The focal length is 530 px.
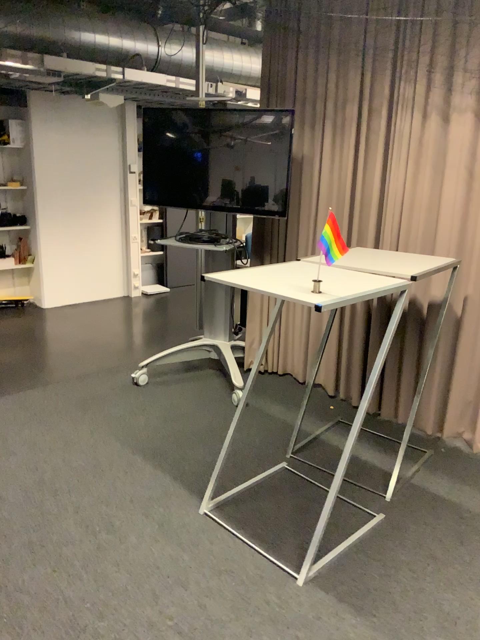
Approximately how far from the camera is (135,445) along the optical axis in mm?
2957

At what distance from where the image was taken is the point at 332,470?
2.79 meters

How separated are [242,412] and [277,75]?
2.24 meters

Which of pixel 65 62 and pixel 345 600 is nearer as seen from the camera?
pixel 345 600

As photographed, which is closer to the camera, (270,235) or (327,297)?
(327,297)

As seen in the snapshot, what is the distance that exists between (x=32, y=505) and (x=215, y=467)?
2.76ft

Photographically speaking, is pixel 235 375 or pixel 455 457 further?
pixel 235 375

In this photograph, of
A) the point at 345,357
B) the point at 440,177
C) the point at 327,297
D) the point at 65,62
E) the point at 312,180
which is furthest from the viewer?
the point at 65,62

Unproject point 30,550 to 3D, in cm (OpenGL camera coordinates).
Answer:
(-84, -95, -212)

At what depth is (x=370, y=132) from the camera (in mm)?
3141

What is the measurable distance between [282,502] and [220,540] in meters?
0.39

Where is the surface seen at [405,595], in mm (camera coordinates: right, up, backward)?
(614, -1043, -1964)

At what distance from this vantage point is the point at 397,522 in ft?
7.81

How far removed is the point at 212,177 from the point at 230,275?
165cm

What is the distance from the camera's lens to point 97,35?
408cm

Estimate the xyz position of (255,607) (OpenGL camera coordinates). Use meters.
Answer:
(0.06, -1.06, -1.91)

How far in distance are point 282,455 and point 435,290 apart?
4.01 feet

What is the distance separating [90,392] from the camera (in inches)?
142

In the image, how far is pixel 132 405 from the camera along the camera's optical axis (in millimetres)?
3447

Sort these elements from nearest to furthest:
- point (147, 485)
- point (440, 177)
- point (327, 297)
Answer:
point (327, 297)
point (147, 485)
point (440, 177)

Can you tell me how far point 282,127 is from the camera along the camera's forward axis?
330cm

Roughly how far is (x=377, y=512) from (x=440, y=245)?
1.46 m

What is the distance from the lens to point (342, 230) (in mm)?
3424
